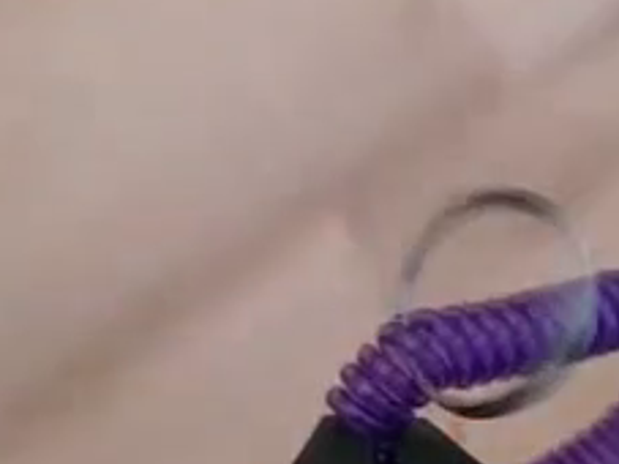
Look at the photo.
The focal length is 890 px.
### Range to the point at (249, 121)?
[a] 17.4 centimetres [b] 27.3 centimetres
b

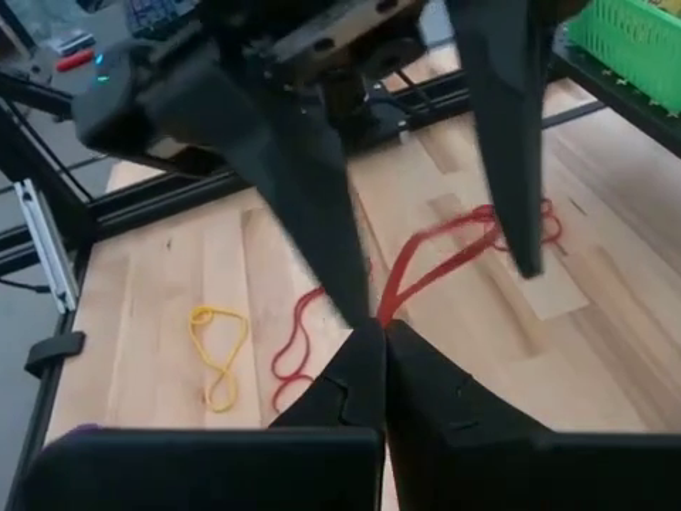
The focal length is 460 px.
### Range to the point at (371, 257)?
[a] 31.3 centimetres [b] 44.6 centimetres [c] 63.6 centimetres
b

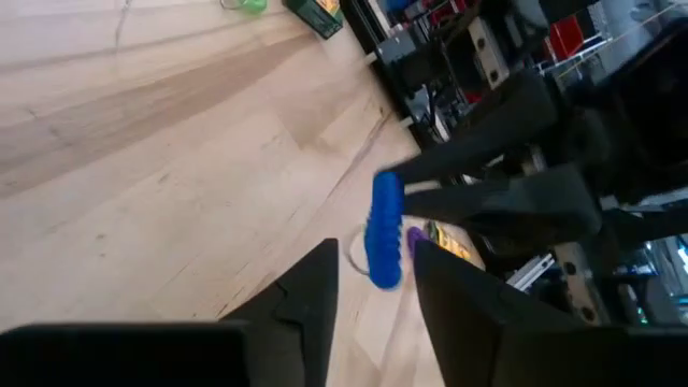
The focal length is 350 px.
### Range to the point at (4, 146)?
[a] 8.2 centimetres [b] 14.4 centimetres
b

